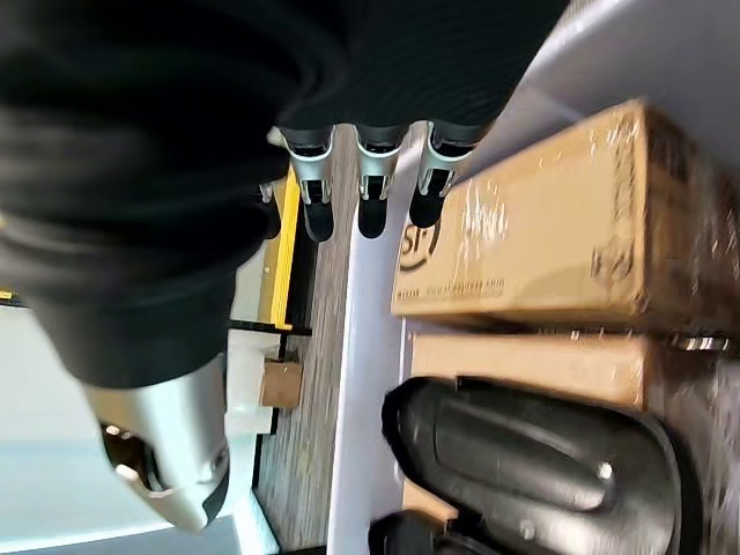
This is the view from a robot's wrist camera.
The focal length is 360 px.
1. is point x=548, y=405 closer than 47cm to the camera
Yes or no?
Yes
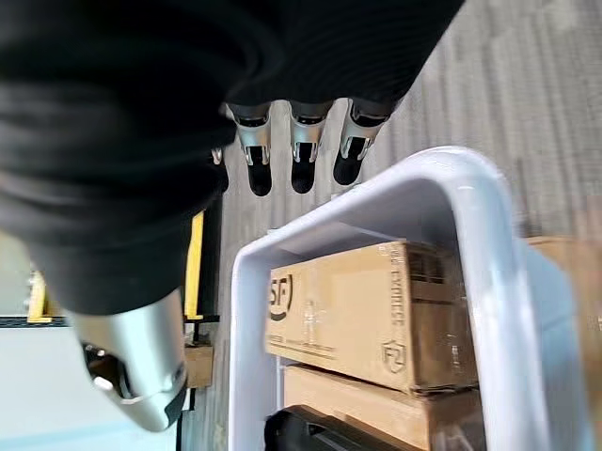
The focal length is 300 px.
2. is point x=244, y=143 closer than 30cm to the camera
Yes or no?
Yes
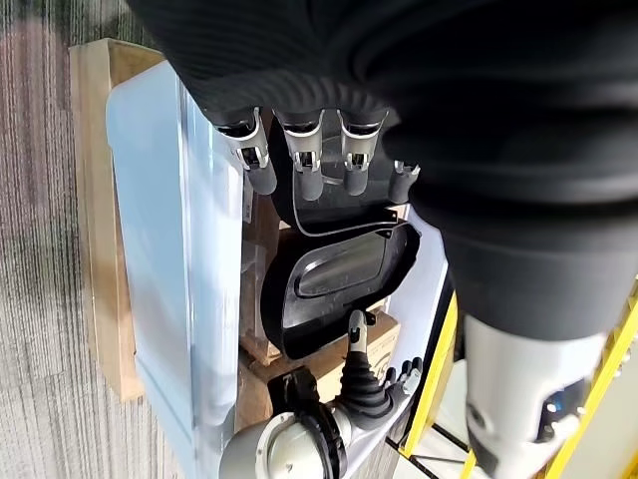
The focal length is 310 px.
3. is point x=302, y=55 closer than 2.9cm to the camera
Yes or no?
No
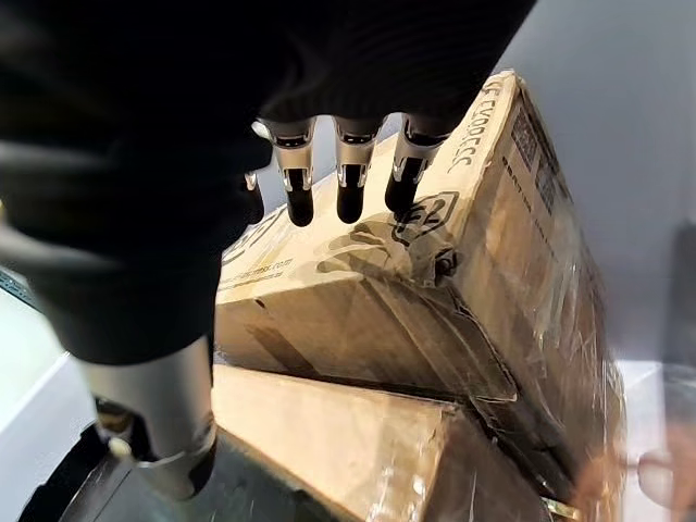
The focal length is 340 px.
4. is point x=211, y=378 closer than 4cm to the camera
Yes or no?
No
